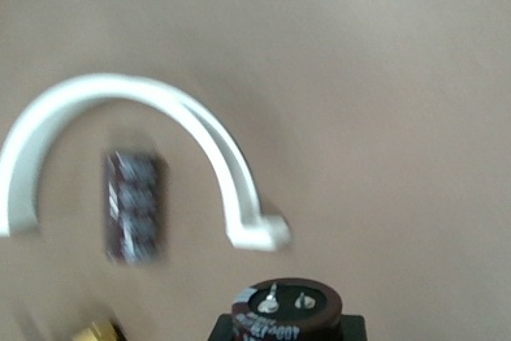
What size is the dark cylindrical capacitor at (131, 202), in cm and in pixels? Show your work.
Actual span ≈ 6.3 cm
Edge pixels: (131, 152), (131, 262)
Span in the image = 262 - 152 = 110 px
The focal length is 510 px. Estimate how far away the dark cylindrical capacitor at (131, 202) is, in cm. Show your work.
Distance from the camera = focal length * actual span / span in the image = 510 * 6.3 / 110 = 29.2 cm
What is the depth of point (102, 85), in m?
0.281
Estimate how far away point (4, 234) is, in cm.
33.8
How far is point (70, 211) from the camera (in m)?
0.324
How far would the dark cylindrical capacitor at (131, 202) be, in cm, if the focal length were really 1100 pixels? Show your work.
Distance from the camera = focal length * actual span / span in the image = 1100 * 6.3 / 110 = 63.0 cm
